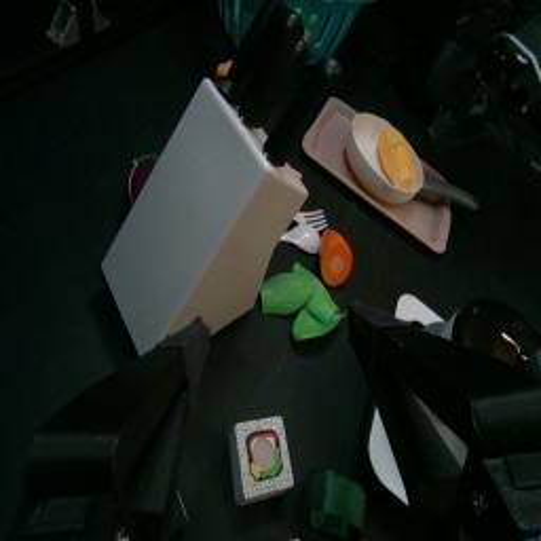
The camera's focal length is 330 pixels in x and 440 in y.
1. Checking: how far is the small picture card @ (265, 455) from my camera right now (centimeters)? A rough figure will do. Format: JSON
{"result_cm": 21}
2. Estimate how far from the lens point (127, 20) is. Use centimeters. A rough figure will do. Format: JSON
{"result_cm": 43}
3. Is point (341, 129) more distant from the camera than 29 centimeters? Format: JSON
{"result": true}
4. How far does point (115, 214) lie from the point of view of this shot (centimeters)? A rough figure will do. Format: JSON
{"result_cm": 30}
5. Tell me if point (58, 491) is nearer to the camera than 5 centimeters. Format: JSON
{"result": false}
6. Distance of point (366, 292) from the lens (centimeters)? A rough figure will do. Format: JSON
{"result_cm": 36}
